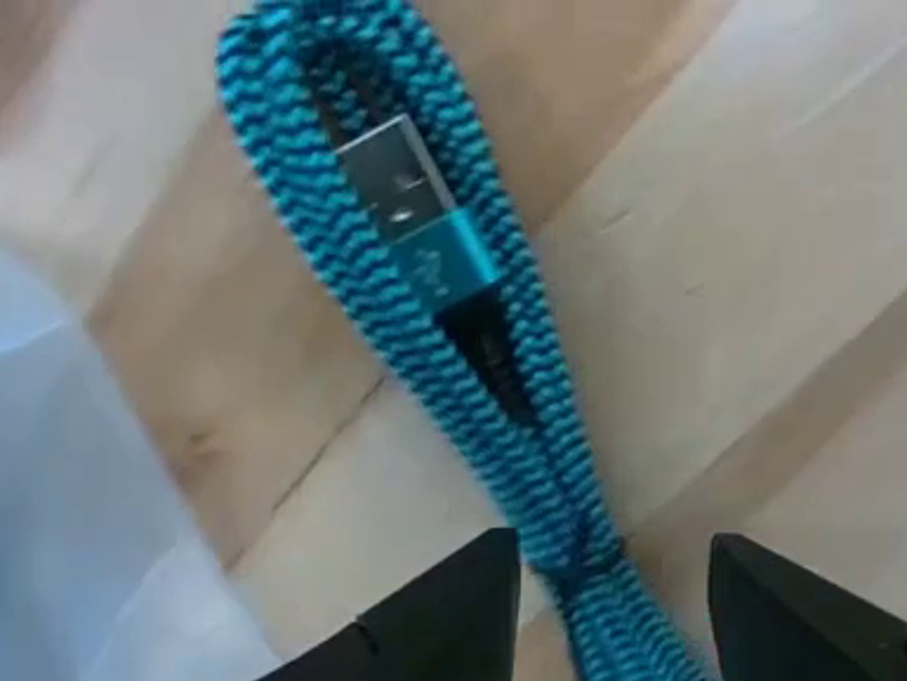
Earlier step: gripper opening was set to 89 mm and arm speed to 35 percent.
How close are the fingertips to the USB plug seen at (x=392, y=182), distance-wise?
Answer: 5.8 centimetres
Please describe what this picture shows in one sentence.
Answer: A bundled teal braided cable with a USB plug lies on a wooden surface between two dark gripper fingers, with a pale, translucent sheet-like item at the left.
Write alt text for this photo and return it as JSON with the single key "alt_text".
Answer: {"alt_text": "Coiled teal braided USB cable on a wooden surface, with dark gripper fingers at the bottom edge"}
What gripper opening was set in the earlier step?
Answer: The gripper opening was set to 89 mm.
